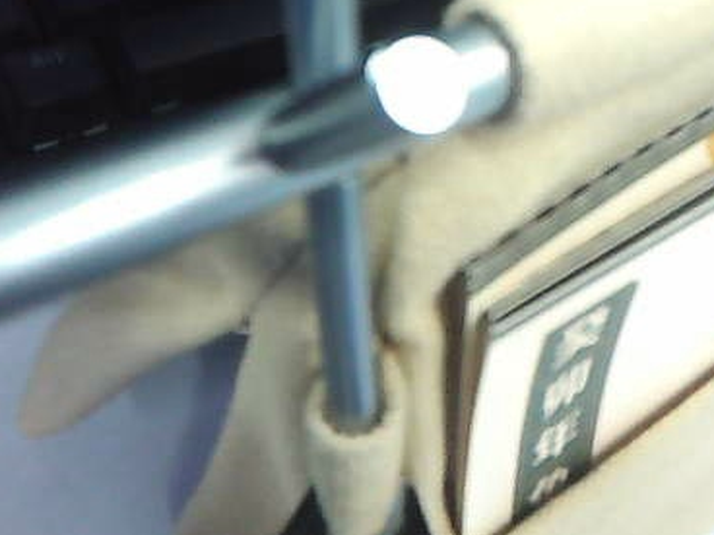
How far left/right, up/down and in/out from the fingertips is the canvas-sleeved rod located at (319, 70)? [cm] Answer in JSON. Positive means right and up and forward.

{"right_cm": -0.1, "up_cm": 5.1, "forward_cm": 0.0}

